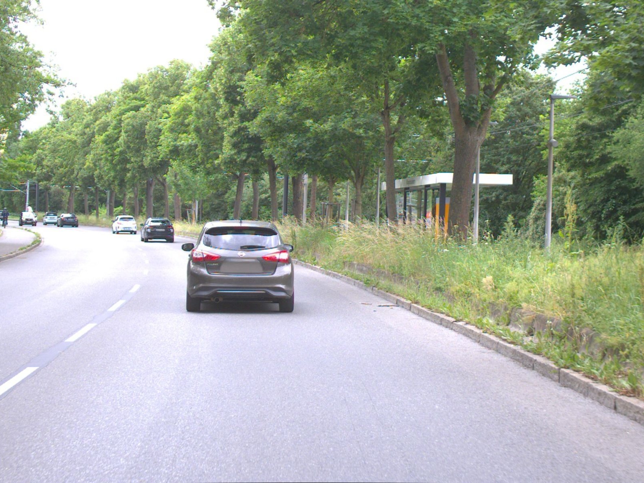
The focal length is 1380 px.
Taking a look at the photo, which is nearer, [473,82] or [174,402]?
[174,402]

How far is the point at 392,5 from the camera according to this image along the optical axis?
26.3 metres

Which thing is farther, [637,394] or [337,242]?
[337,242]

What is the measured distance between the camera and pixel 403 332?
1882cm

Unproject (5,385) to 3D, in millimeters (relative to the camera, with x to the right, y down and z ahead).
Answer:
(-2911, 1315, 12674)

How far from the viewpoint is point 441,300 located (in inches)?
874

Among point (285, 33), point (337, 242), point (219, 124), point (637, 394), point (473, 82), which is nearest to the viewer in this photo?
point (637, 394)

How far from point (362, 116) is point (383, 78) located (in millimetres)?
10652

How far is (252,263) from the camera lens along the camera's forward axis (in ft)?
70.5

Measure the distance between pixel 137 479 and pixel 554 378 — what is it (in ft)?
21.1

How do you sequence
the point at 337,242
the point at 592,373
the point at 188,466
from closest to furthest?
the point at 188,466, the point at 592,373, the point at 337,242

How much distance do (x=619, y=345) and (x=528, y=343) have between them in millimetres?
3024

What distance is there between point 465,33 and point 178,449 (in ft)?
59.4

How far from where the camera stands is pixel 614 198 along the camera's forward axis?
6471 cm

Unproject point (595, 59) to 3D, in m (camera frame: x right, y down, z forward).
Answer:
(2.72, -1.80, 13.70)

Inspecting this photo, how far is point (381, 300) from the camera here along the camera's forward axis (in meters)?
26.7

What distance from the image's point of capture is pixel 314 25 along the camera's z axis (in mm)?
26875

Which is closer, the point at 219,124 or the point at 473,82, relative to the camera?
the point at 473,82

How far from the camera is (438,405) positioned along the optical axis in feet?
37.8

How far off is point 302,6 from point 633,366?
1618cm

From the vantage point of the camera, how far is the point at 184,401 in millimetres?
11590

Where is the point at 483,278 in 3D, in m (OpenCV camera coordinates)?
(2.45, 0.56, 20.99)

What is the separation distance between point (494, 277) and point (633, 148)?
44603 millimetres
